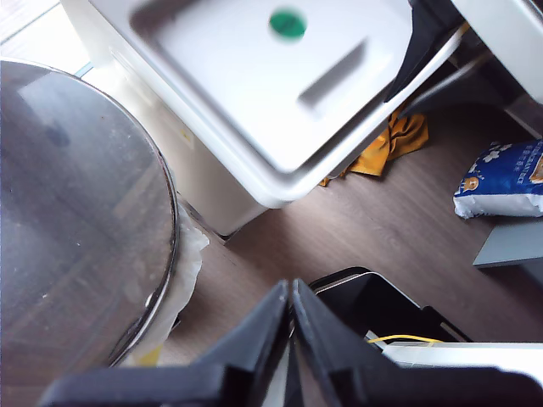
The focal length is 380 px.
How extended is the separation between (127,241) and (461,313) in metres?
1.053

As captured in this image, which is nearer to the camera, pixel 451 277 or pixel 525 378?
pixel 525 378

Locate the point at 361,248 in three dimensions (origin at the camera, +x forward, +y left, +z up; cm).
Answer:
(107.6, -22.6, -10.6)

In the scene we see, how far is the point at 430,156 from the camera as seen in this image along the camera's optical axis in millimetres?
1198

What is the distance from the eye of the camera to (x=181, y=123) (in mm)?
401

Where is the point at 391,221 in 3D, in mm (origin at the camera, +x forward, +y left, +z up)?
(1120, -321, -31)

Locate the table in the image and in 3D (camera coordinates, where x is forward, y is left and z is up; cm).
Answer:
[77,213], at (30.5, 16.1, -0.2)

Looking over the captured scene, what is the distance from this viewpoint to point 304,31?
1.251 feet

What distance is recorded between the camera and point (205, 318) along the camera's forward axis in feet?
3.027

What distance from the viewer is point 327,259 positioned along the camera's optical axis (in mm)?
1041

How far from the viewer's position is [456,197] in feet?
3.837

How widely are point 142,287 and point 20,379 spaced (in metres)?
0.101

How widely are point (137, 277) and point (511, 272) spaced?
1.192m

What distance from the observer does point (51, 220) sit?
0.299 meters

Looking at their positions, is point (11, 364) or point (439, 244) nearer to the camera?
point (11, 364)

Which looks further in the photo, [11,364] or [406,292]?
[406,292]

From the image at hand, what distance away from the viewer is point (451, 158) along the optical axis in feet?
3.979

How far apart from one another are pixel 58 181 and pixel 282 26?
0.811ft

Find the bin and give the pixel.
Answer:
(204, 178)
